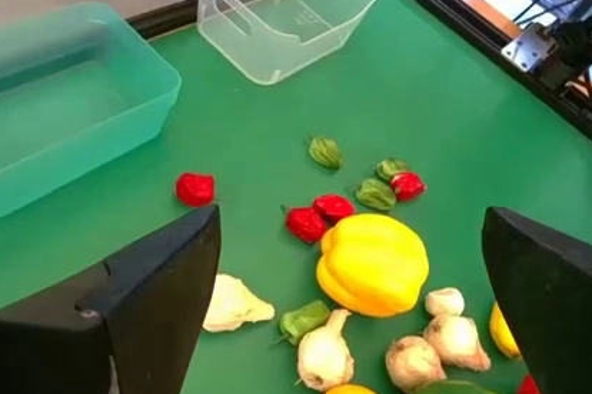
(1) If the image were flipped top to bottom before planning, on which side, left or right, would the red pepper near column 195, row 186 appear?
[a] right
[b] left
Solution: b
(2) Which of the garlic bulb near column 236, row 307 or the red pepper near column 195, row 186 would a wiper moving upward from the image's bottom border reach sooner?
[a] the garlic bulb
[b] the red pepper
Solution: a
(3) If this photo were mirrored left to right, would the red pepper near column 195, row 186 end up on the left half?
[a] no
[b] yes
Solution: a
